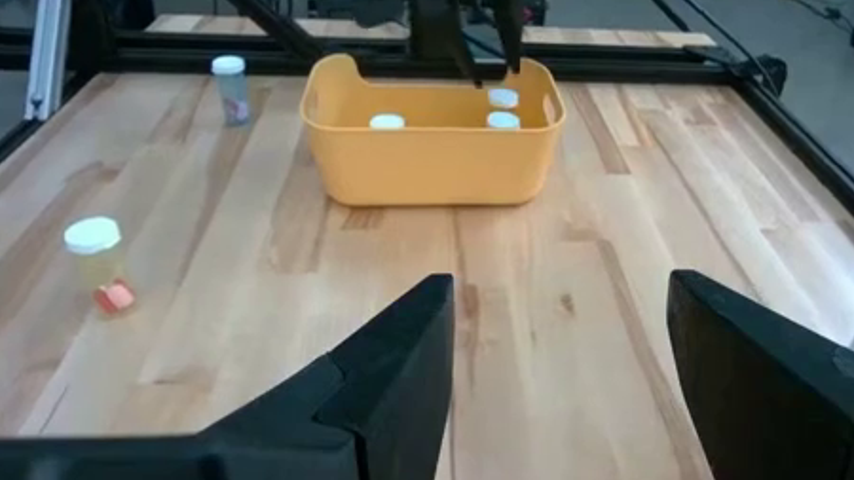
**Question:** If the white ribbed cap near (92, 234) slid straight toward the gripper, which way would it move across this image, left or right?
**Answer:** right

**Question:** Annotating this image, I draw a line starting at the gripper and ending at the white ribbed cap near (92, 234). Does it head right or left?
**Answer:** left

